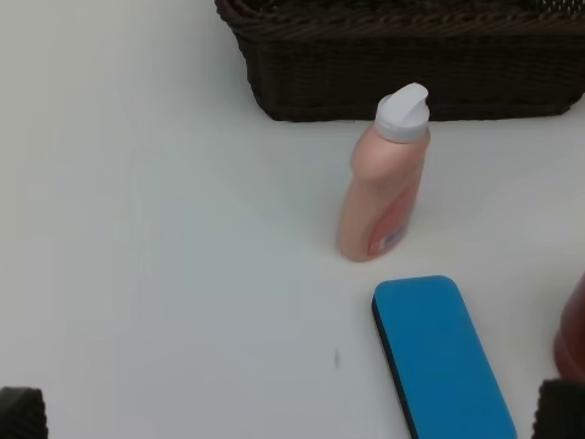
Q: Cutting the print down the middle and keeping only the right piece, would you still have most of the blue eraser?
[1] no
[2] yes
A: [2] yes
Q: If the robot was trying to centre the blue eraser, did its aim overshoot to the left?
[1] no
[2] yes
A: [2] yes
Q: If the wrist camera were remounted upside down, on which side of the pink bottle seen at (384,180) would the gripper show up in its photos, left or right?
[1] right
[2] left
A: [1] right
